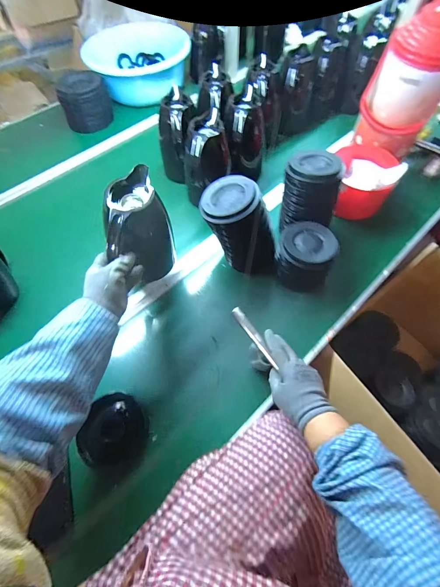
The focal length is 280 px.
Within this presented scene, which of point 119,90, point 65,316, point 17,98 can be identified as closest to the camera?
point 65,316

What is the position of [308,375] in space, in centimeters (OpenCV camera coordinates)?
(14.0, 13.0, 43.7)

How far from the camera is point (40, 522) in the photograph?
0.418 metres

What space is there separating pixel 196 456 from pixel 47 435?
0.890ft

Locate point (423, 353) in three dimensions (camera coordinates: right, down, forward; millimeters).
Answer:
(649, 190, 881)

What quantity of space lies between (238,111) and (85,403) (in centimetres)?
67.1

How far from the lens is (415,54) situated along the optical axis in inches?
23.24

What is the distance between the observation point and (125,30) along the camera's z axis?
41.10 inches

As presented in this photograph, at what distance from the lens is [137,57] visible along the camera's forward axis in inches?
43.37

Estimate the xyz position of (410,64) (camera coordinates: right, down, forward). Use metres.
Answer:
(0.416, -0.499, 0.603)

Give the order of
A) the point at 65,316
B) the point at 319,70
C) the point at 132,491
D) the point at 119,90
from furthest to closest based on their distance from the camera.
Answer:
the point at 119,90
the point at 319,70
the point at 132,491
the point at 65,316

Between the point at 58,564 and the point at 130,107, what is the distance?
122.1cm

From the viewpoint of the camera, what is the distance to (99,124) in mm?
987

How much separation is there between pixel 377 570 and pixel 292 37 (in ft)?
5.586

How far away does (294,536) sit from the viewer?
0.378m

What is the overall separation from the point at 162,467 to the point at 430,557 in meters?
0.375

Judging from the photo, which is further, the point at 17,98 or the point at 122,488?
the point at 17,98

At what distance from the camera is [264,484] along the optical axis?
1.301 feet

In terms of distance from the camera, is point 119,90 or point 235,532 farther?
point 119,90

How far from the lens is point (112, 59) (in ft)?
3.538

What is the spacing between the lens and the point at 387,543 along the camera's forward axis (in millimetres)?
267

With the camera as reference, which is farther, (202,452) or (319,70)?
(319,70)

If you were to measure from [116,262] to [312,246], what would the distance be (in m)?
0.391
